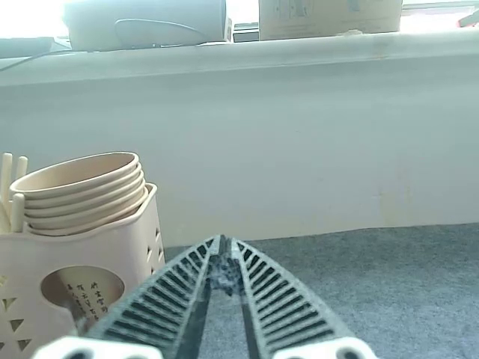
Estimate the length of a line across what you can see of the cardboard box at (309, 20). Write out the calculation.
Actual size ~ 18.1 cm
Opposite edges: (260, 20), (400, 20)
Size in pixels = 400 - 260 = 140 px
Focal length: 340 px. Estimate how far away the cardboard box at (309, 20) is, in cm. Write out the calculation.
Distance from the camera = focal length * actual size / size in pixels = 340 * 18.1 / 140 = 44.0 cm
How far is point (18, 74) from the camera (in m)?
0.395
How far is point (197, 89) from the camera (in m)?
0.430
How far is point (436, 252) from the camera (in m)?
0.430
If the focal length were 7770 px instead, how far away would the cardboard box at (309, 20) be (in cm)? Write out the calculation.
Distance from the camera = focal length * actual size / size in pixels = 7770 * 18.1 / 140 = 1004.5 cm
